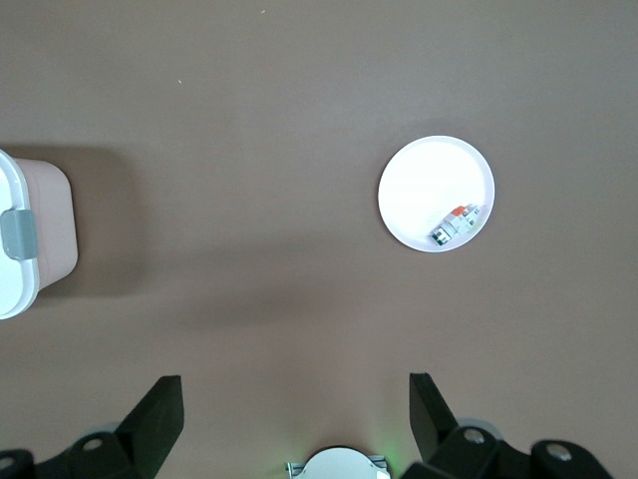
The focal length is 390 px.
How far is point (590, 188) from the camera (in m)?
0.621
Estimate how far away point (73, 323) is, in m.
0.678
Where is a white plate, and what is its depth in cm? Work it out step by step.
Location: (437, 174)
Edges: (436, 136), (436, 251)
Apparent span = 251 − 136 = 115 px
Real span ≈ 18.4 cm
Depth = focal length × real span ÷ apparent span = 390 × 18.4 ÷ 115 = 62.4 cm
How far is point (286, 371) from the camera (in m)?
0.687
